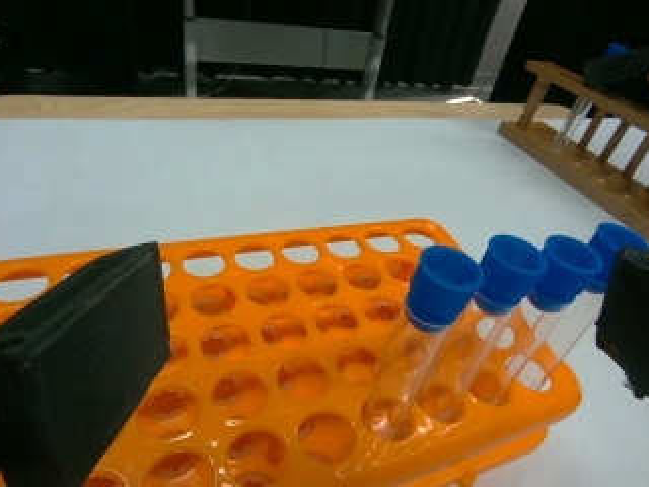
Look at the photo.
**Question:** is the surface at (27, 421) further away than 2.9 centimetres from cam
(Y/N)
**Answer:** Y.

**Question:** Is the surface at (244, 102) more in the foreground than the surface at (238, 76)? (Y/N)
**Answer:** Y.

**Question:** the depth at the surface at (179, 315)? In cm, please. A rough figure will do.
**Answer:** Close to 17 centimetres.

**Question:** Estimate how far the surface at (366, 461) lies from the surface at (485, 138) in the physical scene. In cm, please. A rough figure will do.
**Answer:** Close to 44 centimetres.

